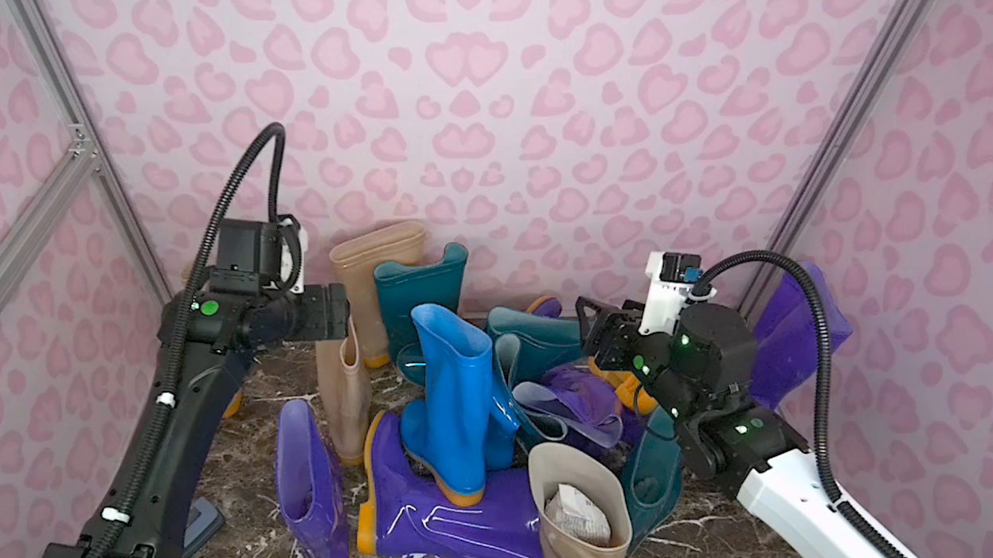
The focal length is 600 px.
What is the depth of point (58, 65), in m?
0.855
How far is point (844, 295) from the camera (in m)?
0.991
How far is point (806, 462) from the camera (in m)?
0.522
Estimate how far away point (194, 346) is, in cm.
51.0
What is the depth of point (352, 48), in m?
0.881
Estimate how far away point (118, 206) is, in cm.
103.2
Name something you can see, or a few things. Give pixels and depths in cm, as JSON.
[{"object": "purple boot lying centre", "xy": [403, 514], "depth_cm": 87.7}, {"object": "blue boot upright", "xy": [460, 430], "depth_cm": 81.0}, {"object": "beige boot with paper stuffing", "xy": [582, 495], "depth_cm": 74.7}, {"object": "teal boot standing at back", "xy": [402, 287], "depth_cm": 94.2}]
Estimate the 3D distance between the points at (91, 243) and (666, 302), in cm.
90.2
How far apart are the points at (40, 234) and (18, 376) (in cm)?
19.8
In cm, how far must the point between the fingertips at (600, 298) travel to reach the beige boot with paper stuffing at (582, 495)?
24.8
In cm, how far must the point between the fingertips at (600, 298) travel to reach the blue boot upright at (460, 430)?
25.1
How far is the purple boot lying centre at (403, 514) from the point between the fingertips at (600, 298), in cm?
41.6
